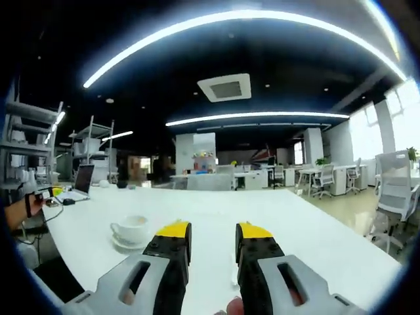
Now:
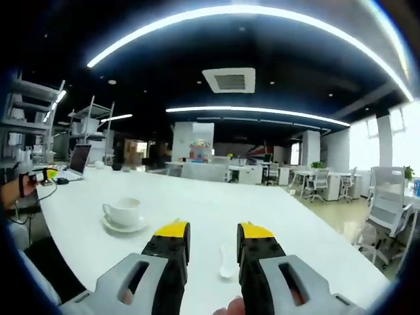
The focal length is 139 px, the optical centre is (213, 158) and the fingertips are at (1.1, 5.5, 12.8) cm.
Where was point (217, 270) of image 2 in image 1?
[228, 278]
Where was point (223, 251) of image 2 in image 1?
[233, 259]
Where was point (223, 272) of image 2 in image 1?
[234, 281]
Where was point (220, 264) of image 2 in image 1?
[230, 273]
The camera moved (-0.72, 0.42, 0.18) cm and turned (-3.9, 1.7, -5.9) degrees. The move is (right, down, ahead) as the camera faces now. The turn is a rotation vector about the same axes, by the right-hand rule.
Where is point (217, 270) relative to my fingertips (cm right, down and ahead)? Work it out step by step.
Same point in image 1: (228, 278)
Lens distortion: too large to triangulate
Estimated depth ≈ 20.6 cm
Right of the camera ≈ 0.9 cm
Down from the camera ≈ 21.7 cm
From the fingertips = (right, down, depth) - fingertips = (0.9, 21.7, 20.6) - (1.1, 5.5, 12.8) = (-0.2, 16.2, 7.8) cm
If I closed now, would that point be between the fingertips? no
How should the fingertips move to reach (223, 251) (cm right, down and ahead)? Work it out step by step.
Same point in image 1: (233, 259)
Lens distortion: too large to triangulate
Estimated depth ≈ 27.3 cm
Right of the camera ≈ 2.4 cm
Down from the camera ≈ 21.7 cm
From the fingertips = (right, down, depth) - fingertips = (2.4, 21.7, 27.3) - (1.1, 5.5, 12.8) = (1.3, 16.2, 14.5) cm
If I closed now, would that point be between the fingertips? no
